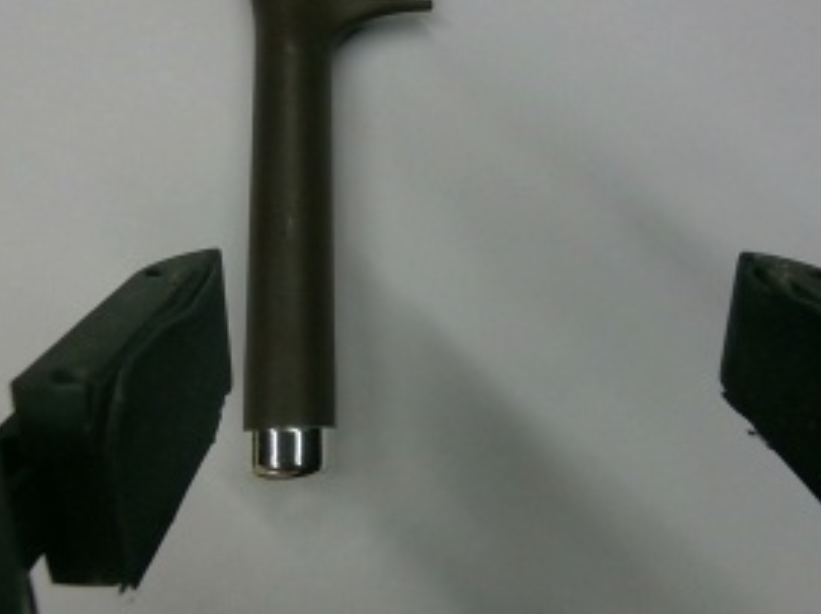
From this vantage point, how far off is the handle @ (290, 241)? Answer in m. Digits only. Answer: 0.137
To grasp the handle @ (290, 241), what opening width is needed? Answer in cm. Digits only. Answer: 1.7
